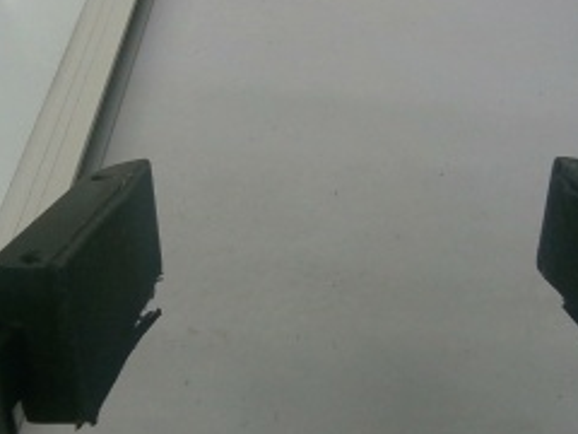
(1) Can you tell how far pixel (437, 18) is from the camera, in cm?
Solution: About 19.6 cm.
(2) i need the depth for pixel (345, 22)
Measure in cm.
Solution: About 19.3 cm.
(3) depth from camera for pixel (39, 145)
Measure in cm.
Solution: About 15.0 cm.
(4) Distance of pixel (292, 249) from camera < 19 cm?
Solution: Yes.
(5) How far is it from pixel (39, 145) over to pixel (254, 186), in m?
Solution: About 0.061 m.
